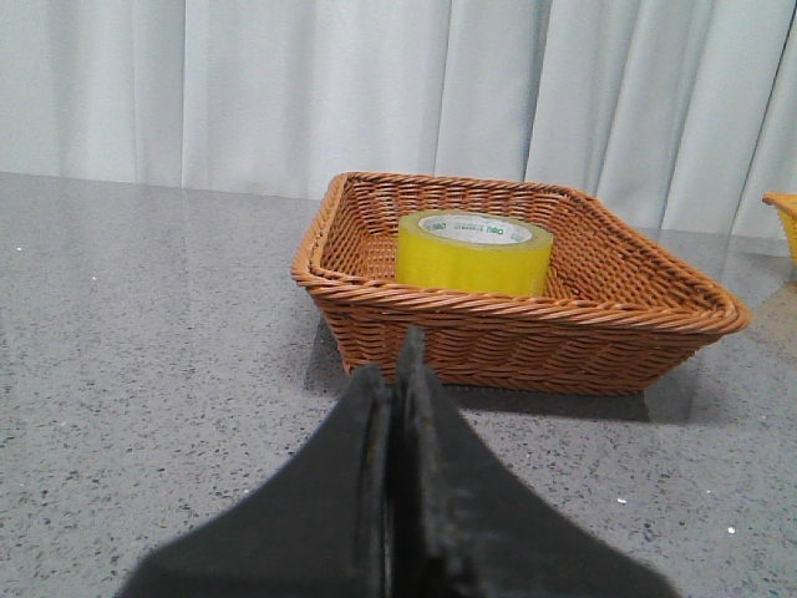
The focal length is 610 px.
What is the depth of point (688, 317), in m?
0.304
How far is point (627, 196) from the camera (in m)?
0.800
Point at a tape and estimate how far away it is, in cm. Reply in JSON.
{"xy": [473, 252], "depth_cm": 39.2}
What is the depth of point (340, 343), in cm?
32.7
